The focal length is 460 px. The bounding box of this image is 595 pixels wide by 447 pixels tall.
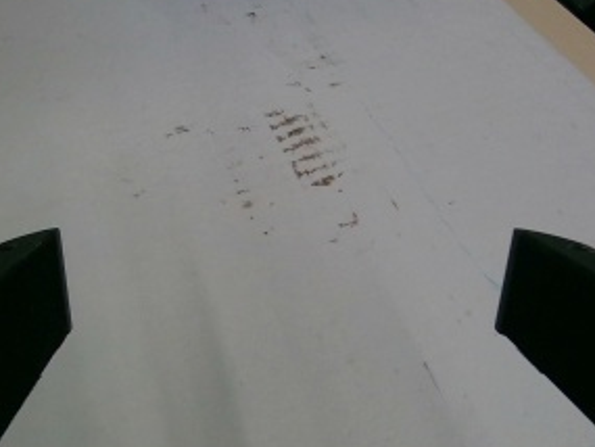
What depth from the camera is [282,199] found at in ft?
0.952

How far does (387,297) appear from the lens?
267mm

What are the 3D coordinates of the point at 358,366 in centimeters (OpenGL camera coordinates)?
(3.1, -7.5, -24.3)

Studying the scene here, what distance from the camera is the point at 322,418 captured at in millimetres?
226

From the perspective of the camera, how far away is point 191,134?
0.305 metres

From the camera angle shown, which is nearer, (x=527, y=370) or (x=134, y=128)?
(x=527, y=370)

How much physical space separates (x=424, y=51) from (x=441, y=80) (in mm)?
35

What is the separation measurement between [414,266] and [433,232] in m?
0.029

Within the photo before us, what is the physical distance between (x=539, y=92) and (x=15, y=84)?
0.403 metres

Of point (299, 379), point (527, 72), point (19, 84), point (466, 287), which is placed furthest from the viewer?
point (527, 72)

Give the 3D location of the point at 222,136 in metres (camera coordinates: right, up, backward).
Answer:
(-0.052, 0.060, -0.309)

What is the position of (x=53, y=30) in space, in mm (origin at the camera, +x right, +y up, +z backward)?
(-194, 154, -337)

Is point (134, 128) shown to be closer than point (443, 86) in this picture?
Yes

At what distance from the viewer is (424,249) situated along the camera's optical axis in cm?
28.9

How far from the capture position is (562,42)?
43.2 cm

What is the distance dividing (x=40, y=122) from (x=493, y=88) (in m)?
0.344

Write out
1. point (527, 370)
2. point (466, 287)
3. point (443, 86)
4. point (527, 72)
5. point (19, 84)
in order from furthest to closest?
point (527, 72) → point (443, 86) → point (19, 84) → point (466, 287) → point (527, 370)

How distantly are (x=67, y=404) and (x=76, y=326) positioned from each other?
3.8cm

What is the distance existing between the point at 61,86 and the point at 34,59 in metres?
0.038

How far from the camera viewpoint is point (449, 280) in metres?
0.280

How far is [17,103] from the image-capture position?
0.294 metres

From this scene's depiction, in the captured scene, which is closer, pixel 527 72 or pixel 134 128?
pixel 134 128

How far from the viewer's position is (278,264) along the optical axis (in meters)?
0.266
